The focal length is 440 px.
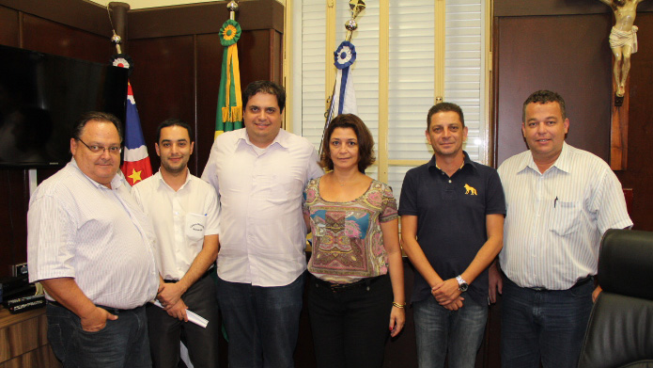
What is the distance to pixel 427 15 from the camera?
3.20 meters

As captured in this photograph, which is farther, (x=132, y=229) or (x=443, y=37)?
(x=443, y=37)

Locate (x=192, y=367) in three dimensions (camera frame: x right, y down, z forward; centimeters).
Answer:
(-75, 102, 245)

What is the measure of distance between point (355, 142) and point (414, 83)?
1517 millimetres

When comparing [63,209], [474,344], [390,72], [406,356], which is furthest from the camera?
[390,72]

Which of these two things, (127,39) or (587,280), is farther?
(127,39)

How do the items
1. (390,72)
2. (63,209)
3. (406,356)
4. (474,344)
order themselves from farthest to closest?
(390,72) → (406,356) → (474,344) → (63,209)

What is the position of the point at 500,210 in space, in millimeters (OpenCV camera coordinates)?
(750, 114, 1894)

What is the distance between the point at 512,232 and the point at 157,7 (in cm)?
301

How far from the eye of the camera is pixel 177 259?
2.07 meters

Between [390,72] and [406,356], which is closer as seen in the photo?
[406,356]

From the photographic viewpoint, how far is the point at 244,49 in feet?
10.3

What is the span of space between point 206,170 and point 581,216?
1.79 meters

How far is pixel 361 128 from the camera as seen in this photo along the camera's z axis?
6.31ft

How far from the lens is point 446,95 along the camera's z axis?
3188 mm

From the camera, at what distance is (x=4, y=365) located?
6.86 ft

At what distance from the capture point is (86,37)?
311cm

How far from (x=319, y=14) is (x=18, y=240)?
256cm

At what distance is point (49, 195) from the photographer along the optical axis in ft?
5.14

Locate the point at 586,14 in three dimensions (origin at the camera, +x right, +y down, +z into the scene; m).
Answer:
(1.58, -1.03, 2.66)

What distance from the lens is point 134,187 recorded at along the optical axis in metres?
2.14

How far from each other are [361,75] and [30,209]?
2349mm

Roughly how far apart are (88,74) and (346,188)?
186 cm
